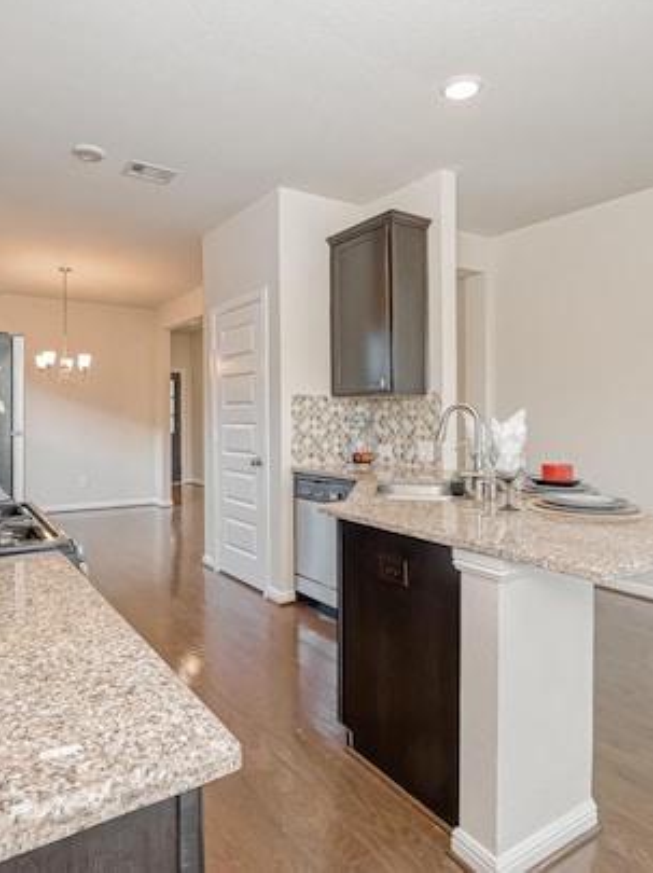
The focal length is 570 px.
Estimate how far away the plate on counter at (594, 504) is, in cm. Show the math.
Opposite edges: (533, 500), (639, 507)
Real size ≈ 31.8 cm
Size in the image = sqrt((639 - 533)^2 + (507 - 500)^2) = 106 px
Distance = focal length * real size / size in the image = 570 * 31.8 / 106 = 171.0 cm
